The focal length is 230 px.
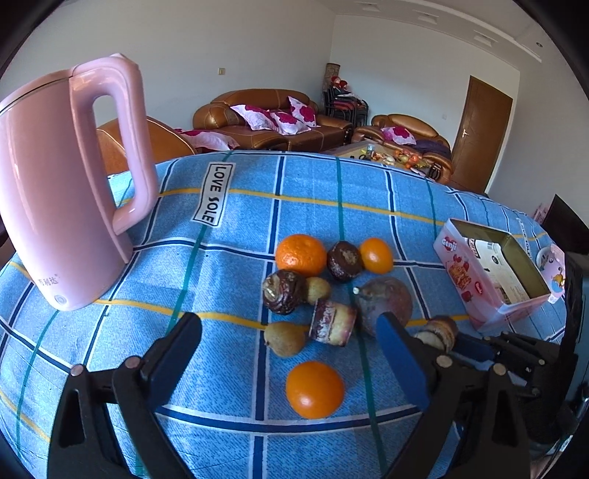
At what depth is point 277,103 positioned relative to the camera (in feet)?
7.863

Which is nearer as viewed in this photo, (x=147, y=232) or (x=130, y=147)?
(x=130, y=147)

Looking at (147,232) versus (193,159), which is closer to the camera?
(147,232)

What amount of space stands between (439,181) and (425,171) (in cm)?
127.6

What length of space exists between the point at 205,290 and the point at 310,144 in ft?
7.916

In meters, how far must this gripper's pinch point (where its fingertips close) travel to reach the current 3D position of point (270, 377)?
0.055

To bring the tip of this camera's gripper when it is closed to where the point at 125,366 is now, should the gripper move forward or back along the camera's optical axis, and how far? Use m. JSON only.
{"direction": "back", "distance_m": 0.074}

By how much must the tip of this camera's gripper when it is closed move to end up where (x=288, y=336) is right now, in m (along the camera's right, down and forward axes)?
(0.001, 0.023, 0.016)

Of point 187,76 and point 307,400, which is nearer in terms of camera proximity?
point 307,400

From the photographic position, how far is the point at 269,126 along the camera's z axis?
6.303 feet

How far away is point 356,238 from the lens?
0.856 feet

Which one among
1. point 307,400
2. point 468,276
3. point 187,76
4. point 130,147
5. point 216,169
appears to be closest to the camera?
point 307,400

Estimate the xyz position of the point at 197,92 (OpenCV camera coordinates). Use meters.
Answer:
(-0.956, -1.679, 1.797)

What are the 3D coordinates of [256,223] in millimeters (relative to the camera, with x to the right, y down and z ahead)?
(-35, -32, 249)

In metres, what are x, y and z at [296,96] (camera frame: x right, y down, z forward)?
(0.118, -2.206, 2.655)

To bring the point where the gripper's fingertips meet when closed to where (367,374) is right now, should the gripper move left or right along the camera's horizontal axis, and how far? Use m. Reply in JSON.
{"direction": "right", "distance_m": 0.061}

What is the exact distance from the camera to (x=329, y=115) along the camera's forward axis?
3.371 m

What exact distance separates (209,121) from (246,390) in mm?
2342

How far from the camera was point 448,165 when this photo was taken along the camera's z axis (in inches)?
93.70

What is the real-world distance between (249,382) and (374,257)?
16.4 centimetres

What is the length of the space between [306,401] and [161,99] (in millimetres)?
2428

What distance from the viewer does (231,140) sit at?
1.378m

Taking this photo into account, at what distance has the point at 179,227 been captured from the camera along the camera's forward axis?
232 millimetres

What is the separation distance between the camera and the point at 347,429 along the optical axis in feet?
0.370

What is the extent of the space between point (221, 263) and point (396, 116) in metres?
4.038

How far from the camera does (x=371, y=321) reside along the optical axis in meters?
0.155

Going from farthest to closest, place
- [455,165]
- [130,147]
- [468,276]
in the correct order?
1. [455,165]
2. [468,276]
3. [130,147]
